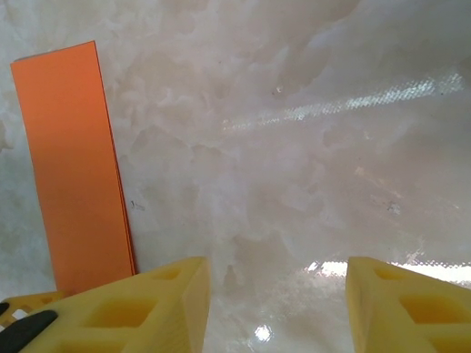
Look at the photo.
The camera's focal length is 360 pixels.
<question>Left or right of the claw is the orange paper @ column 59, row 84? Answer in a sentence.</question>
<answer>Aligning the TCP with the orange paper requires a shift to the left.</answer>
<question>How far does the hand need to go straight ahead to be even with the orange paper? Measure in millimeters. Answer in a sentence.</question>
<answer>The approach depth from the fingertips to the orange paper is about 152 millimeters.</answer>
